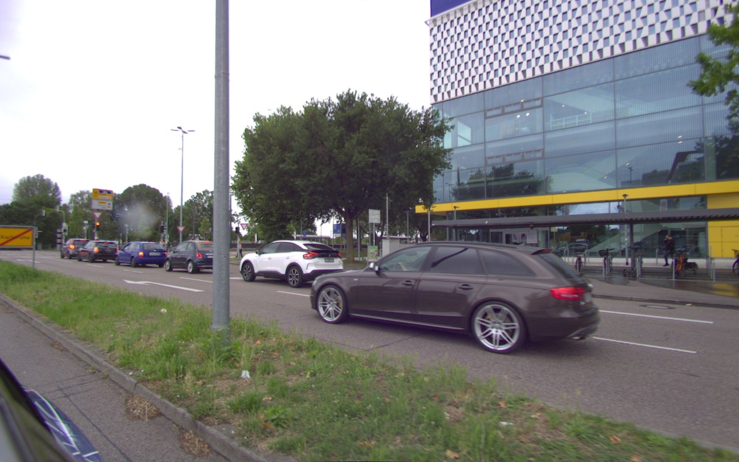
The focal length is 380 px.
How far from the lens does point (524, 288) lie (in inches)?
180

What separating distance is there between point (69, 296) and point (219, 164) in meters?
6.76

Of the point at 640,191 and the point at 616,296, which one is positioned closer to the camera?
the point at 616,296

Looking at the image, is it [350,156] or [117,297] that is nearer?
[117,297]

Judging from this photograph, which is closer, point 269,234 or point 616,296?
point 616,296

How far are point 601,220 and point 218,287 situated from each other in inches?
669

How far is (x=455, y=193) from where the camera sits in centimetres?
5170

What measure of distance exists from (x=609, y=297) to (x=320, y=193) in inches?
743

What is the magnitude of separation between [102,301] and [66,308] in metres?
0.65

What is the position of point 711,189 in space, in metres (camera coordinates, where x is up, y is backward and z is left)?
(2.64, -25.80, -23.38)

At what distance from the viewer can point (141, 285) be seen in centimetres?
1178

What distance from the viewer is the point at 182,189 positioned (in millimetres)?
44929

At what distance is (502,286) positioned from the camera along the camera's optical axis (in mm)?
4784

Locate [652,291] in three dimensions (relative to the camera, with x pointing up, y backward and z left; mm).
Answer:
(-631, -4021, -3030)

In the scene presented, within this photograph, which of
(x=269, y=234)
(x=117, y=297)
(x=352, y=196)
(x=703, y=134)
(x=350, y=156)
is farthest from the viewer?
(x=269, y=234)

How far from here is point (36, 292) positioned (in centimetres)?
946

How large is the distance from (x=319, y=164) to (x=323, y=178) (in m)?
1.15

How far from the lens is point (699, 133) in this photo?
26.4 m

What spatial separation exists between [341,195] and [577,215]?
13116 millimetres

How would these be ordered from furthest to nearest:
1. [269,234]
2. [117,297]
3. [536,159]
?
[269,234], [536,159], [117,297]

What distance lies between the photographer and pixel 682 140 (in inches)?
1058

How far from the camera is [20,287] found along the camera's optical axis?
986 centimetres

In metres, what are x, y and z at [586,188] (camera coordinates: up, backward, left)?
(3.15, -30.42, -17.65)
